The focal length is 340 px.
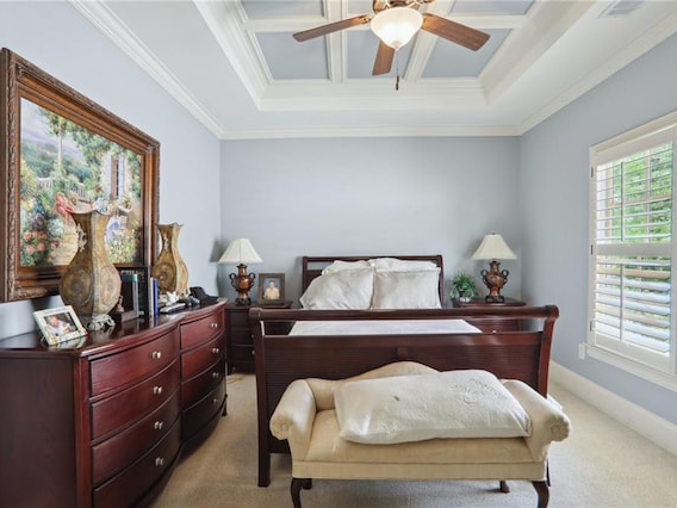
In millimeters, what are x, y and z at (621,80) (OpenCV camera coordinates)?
(2217, -1358, 2606)

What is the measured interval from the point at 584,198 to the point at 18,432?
13.4 ft

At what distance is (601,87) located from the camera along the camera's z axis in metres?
2.81

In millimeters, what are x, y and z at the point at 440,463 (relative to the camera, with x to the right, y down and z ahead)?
(441, 904, 1445)

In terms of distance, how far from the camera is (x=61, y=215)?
1.76m

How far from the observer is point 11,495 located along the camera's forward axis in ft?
4.44

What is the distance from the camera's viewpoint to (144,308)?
2017 mm

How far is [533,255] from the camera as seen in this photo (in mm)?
3862

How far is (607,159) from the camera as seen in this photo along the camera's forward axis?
2.77 meters

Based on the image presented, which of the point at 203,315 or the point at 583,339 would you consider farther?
the point at 583,339

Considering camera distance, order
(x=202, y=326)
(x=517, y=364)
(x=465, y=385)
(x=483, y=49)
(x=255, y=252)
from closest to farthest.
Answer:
(x=465, y=385) < (x=517, y=364) < (x=202, y=326) < (x=483, y=49) < (x=255, y=252)

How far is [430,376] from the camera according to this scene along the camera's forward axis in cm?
165

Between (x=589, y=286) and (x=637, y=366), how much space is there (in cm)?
74

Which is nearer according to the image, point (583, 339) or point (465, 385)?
point (465, 385)

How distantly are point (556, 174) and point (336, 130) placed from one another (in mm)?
2451

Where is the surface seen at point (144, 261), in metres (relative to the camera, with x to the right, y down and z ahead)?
(-1.46, 0.06, 2.54)

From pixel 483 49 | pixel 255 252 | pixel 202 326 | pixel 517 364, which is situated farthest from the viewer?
pixel 255 252

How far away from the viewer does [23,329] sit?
1593 millimetres

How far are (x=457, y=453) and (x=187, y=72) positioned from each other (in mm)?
3218

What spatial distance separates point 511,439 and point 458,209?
308 cm

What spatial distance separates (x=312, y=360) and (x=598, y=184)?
9.30ft

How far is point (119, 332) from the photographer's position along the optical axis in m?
1.62

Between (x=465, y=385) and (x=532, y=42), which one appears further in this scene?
(x=532, y=42)
